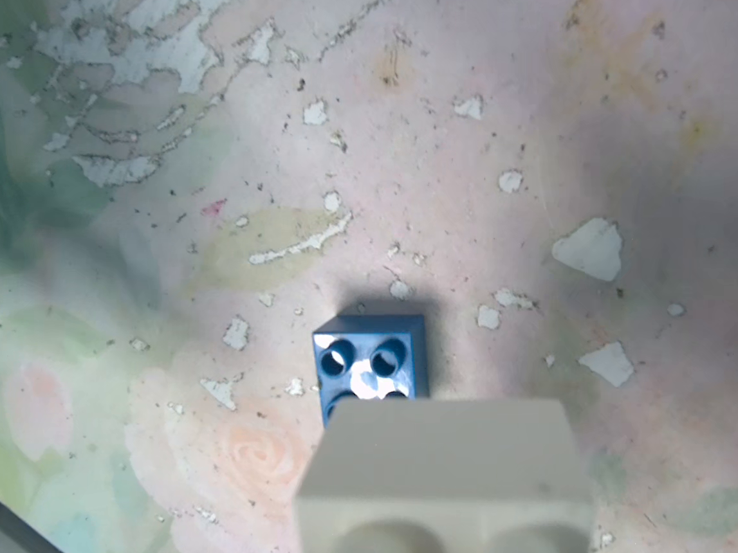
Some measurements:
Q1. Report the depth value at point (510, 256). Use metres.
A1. About 0.134 metres

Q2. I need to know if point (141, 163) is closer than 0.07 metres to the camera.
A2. Nope

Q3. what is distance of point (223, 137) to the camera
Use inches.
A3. About 6.2 inches

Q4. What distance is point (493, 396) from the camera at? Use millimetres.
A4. About 143 millimetres

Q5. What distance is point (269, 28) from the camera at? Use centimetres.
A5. About 14.6 centimetres

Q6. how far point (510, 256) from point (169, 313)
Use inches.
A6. About 5.0 inches

